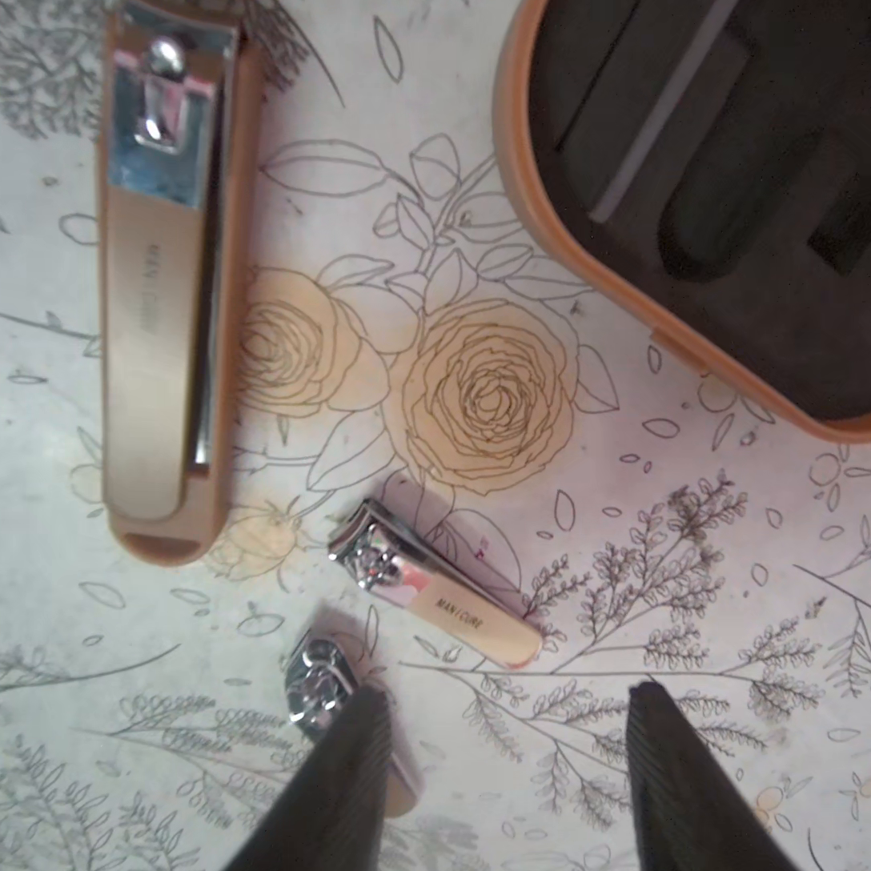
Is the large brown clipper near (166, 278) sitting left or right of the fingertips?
left
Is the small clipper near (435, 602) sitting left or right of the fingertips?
left
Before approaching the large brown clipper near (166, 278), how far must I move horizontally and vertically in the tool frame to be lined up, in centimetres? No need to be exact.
left: 5 cm / up: 7 cm
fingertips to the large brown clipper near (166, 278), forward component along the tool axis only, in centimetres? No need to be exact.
roughly 2 cm
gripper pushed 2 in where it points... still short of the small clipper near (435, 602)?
no
